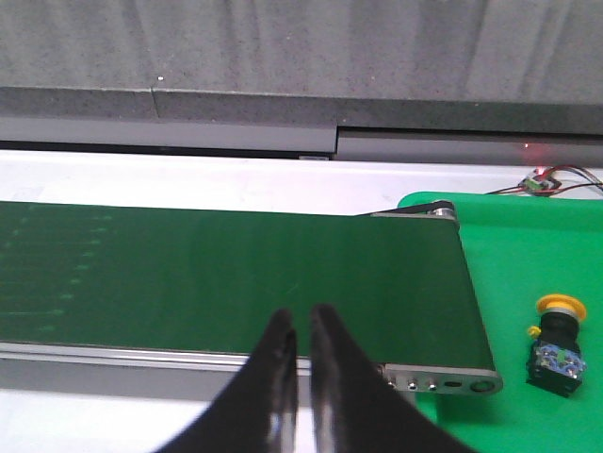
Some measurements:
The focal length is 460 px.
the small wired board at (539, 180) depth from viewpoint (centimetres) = 54.7
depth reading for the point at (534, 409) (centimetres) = 35.8
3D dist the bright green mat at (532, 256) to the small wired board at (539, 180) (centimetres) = 11.9
